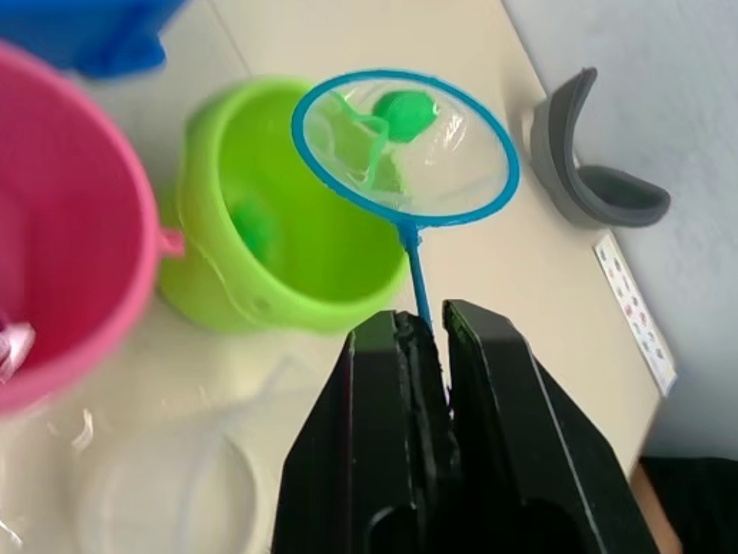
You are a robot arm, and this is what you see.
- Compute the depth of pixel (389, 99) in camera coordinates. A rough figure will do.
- 8 in.
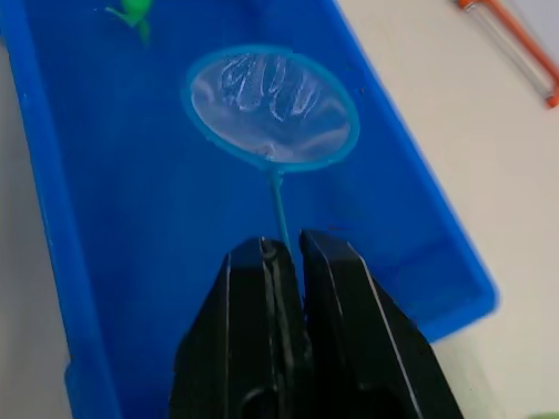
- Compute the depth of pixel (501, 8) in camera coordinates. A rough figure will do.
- 24 in.
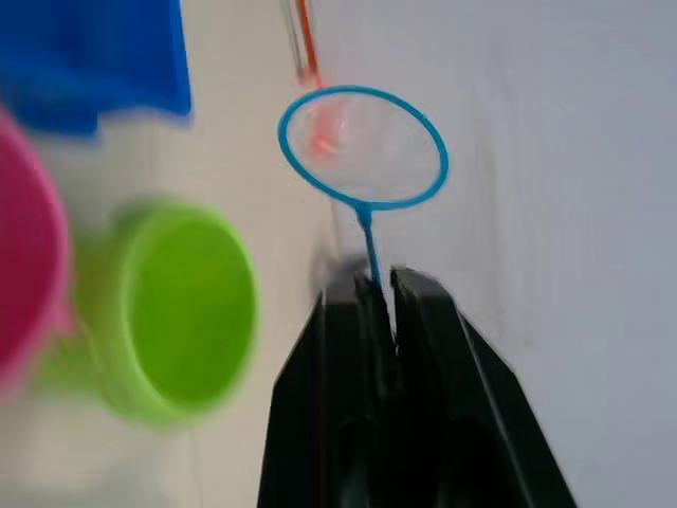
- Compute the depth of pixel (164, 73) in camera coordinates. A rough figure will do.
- 9 in.
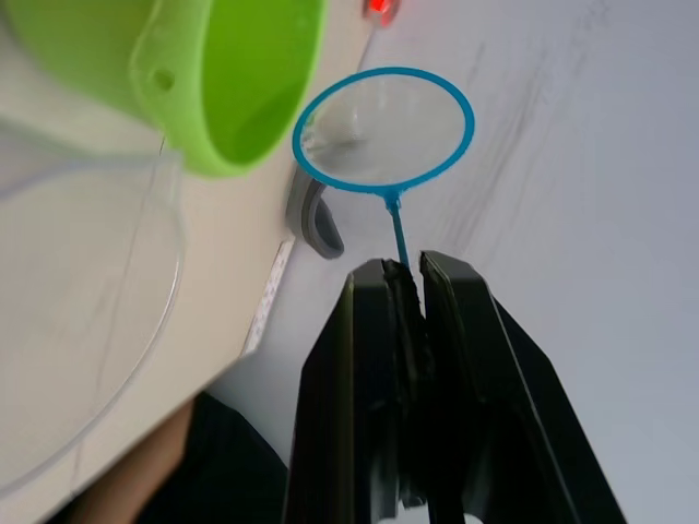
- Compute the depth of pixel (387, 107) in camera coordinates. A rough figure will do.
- 7 in.
